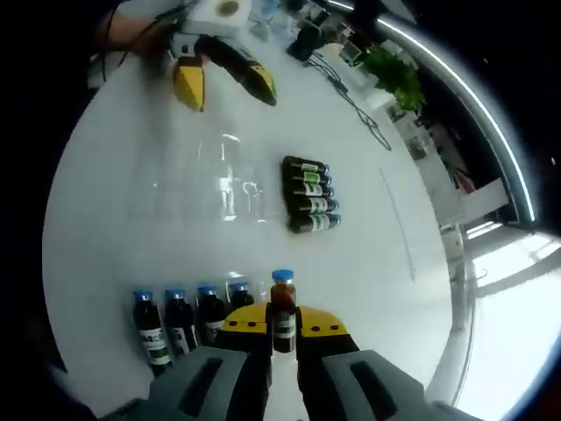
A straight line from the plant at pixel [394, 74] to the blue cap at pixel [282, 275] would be 851 mm long.
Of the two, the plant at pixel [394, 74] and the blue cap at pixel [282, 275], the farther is the plant.
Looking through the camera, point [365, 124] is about 495 mm away.
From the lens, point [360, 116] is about 502 mm away.
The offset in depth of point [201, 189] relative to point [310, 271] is -36 mm.
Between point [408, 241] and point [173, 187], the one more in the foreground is point [173, 187].
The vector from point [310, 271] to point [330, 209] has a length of 79 mm.
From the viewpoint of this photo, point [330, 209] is 223 mm away.
